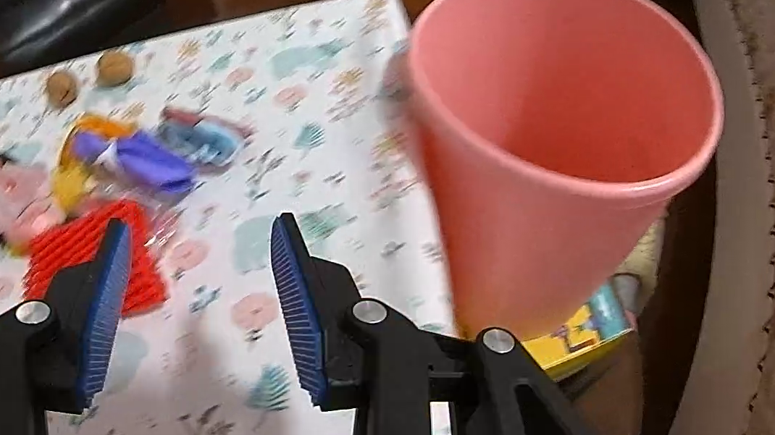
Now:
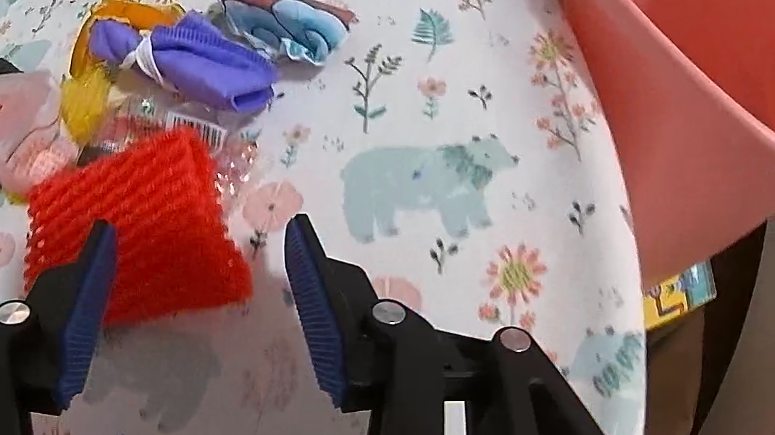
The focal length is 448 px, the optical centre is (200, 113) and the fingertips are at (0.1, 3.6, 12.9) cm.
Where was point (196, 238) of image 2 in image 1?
[137, 272]
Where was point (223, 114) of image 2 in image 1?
[158, 194]
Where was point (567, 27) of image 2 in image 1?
[407, 126]
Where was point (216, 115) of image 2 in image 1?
[154, 195]
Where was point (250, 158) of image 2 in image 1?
[176, 224]
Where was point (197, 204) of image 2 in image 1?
[139, 251]
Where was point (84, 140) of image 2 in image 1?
[68, 210]
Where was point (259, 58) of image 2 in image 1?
[183, 160]
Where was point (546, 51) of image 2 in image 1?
[385, 145]
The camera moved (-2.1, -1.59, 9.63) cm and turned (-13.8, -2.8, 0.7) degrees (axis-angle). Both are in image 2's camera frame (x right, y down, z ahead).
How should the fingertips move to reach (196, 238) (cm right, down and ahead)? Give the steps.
In image 1: (137, 272)
Lens distortion: too large to triangulate
Depth ≈ 12.8 cm
Right of the camera = (x - centre x) × depth / focal length = (196 - 200) × 12.8 / 448 = -0.1 cm
Down from the camera = (y - centre y) × depth / focal length = (238 - 113) × 12.8 / 448 = 3.6 cm
From the fingertips = (right, down, depth) - fingertips = (-0.1, 3.6, 12.8) - (0.1, 3.6, 12.9) = (-0.2, 0.0, -0.1) cm
Between the fingers? yes
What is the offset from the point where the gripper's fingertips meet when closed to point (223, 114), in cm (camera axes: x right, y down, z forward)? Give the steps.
In image 1: (158, 194)
Lens distortion: small
With the camera's turn undone = (158, 194) rotated by (13.8, 2.8, -0.7) degrees = (181, 85)
Disparity in x = 181 - 223 = -42 px
Pixels from centre = 181 - 200 = -19 px
Depth = (focal length × move right - pixels from centre × move ahead) / disparity = (448 × (-2.1) - (-19) × 9.63) / (-42) = (-940.8 - (-182.97)) / (-42) = -757.83 / (-42) = 18.0 cm
Right of the camera = (x - centre x) × depth / focal length = (223 - 200) × 18.0 / 448 = 0.9 cm
Down from the camera = (y - centre y) × depth / focal length = (114 - 113) × 18.0 / 448 = 0.0 cm
From the fingertips = (right, down, depth) - fingertips = (0.9, 0.0, 18.0) - (0.1, 3.6, 12.9) = (0.8, -3.6, 5.1) cm
Between the fingers? no
